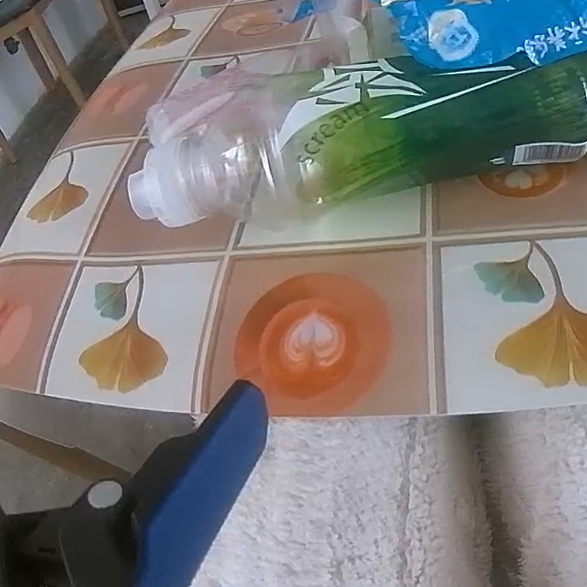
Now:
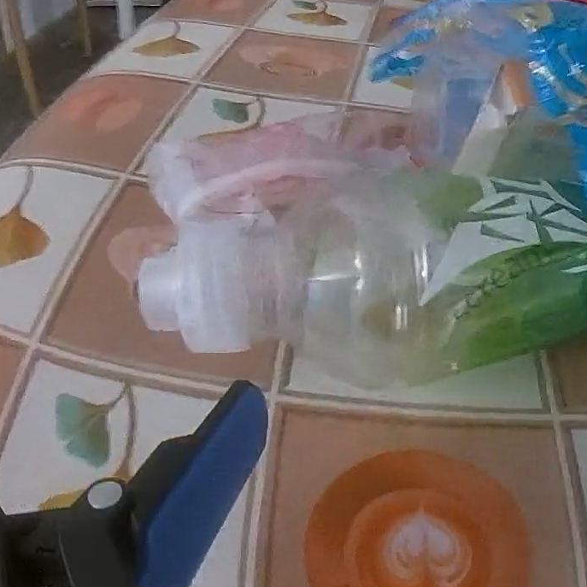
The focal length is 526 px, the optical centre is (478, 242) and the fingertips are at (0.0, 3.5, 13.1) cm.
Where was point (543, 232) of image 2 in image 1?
[365, 93]
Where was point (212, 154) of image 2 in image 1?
[179, 103]
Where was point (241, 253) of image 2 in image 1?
[181, 155]
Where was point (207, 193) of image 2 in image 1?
[175, 129]
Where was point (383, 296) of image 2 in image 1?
[257, 160]
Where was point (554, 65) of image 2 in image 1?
out of view
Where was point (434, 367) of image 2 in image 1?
[308, 207]
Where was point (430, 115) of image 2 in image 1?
[340, 38]
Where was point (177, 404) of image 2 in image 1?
[170, 270]
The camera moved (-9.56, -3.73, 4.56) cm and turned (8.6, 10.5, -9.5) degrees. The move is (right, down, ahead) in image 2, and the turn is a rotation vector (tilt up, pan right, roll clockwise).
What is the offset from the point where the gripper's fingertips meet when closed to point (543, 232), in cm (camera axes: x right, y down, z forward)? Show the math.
Match in image 1: (365, 93)
Lens distortion: small
With the camera's turn undone = (365, 93) rotated by (-8.6, -10.5, 9.5) degrees = (286, 145)
Disparity in x = 286 - 543 = -257 px
Pixels from centre = 286 - 478 = -192 px
Depth = (focal length · move right - pixels from centre · move ahead) / disparity = (526 · (-9.56) - (-192) · 4.56) / (-257) = (-5028.56 - (-875.52)) / (-257) = -4153.04 / (-257) = 16.2 cm
Right of the camera = (x - centre x) · depth / focal length = (543 - 478) · 16.2 / 526 = 2.0 cm
Down from the camera = (y - centre y) · depth / focal length = (232 - 242) · 16.2 / 526 = -0.3 cm
From the fingertips = (right, down, depth) - fingertips = (2.0, -0.3, 16.2) - (0.0, 3.5, 13.1) = (2.0, -3.8, 3.1) cm
Would the fingertips close on that exact spot? no
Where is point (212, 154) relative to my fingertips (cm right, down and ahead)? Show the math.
Match in image 1: (179, 103)
Lens distortion: too large to triangulate
Depth by eye ≈ 18.7 cm
Right of the camera ≈ -10.5 cm
Down from the camera ≈ -3.5 cm
From the fingertips = (right, down, depth) - fingertips = (-10.5, -3.5, 18.7) - (0.0, 3.5, 13.1) = (-10.5, -7.0, 5.6) cm
Would the fingertips close on that exact spot? no
